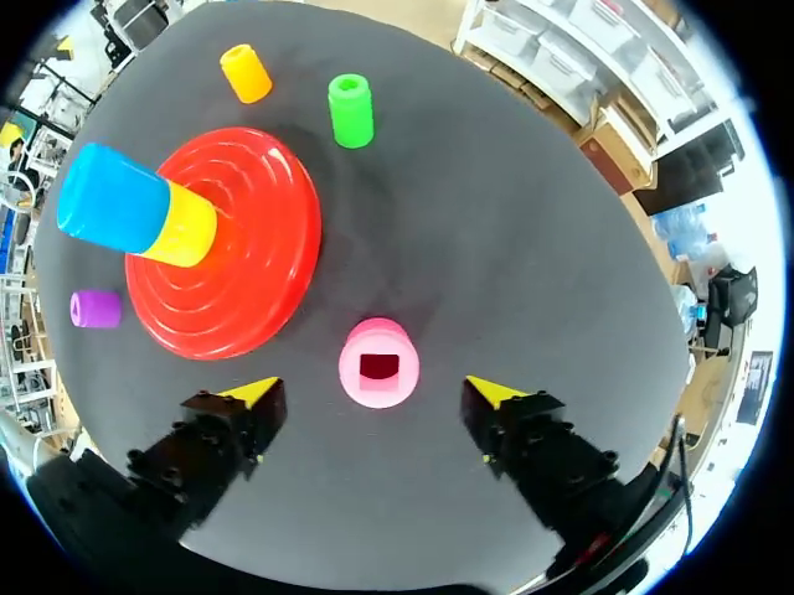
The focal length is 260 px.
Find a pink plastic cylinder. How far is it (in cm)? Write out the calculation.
Location: (379, 360)
Edges: (339, 363), (418, 363)
Apparent span = 418 - 339 = 79 px
Actual span ≈ 3.3 cm
Distance from the camera = focal length · actual span / apparent span = 260 · 3.3 / 79 = 10.9 cm
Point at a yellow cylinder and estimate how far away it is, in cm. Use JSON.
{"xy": [186, 238], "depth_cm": 11.4}
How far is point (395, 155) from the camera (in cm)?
16.4
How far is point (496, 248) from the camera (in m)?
0.162
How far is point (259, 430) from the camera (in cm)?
7.8
